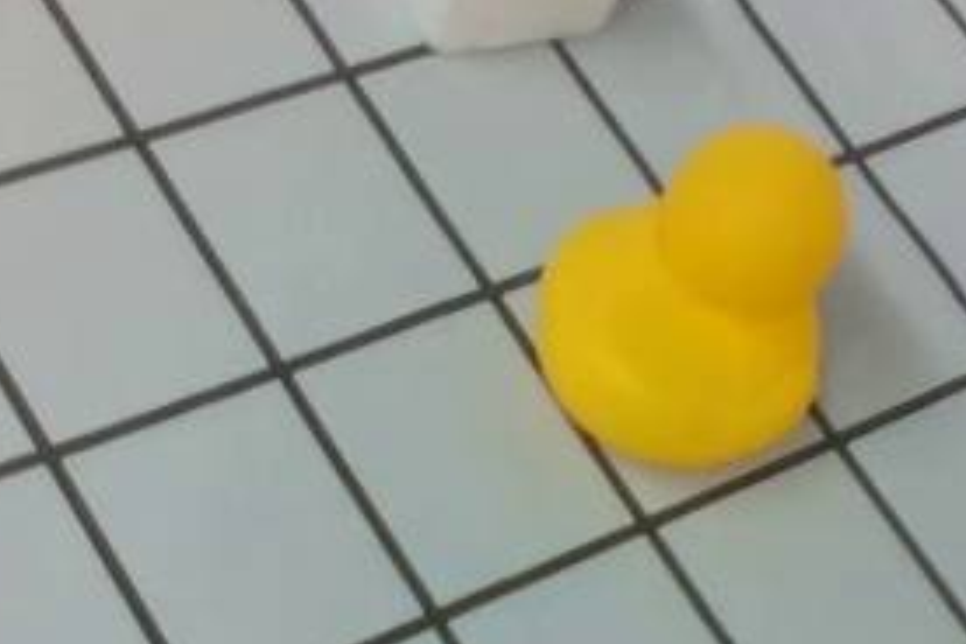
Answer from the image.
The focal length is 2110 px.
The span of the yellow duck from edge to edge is 52 mm.
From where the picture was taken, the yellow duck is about 329 mm away.
